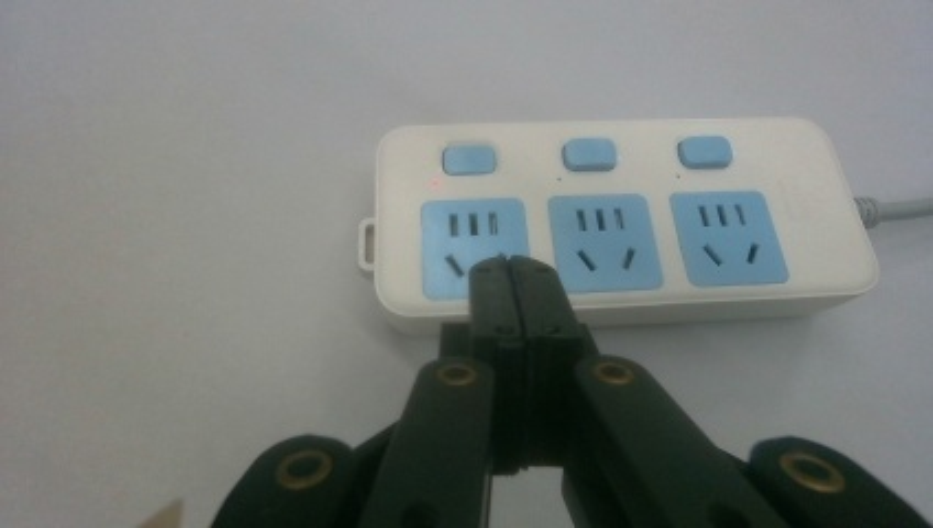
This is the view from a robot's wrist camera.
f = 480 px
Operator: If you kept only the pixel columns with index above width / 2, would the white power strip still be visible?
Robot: yes
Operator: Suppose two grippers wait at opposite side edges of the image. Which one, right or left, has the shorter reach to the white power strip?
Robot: right
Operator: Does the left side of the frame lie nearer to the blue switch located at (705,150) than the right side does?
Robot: no
